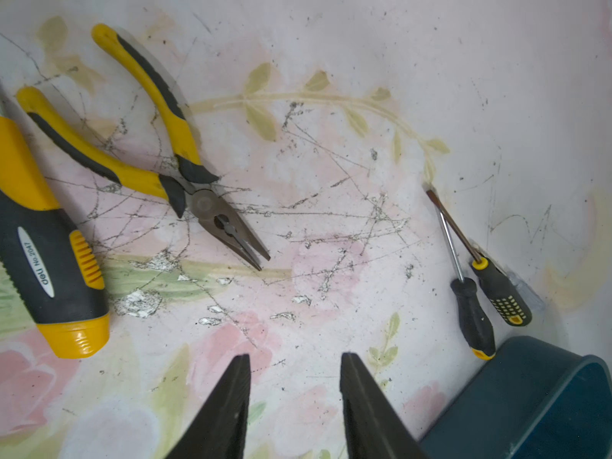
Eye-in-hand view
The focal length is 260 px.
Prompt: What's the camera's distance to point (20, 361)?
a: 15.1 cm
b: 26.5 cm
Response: a

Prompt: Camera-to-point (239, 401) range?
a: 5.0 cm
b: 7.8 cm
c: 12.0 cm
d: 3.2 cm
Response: b

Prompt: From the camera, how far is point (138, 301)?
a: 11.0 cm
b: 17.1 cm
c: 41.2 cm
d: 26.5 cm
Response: b

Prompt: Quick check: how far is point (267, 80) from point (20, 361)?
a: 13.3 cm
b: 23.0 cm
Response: b

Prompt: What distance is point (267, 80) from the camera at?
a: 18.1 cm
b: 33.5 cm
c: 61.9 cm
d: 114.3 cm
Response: a

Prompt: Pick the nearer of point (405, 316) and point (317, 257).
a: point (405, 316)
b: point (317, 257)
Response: b

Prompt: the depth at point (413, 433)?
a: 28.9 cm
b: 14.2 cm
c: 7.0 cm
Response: a

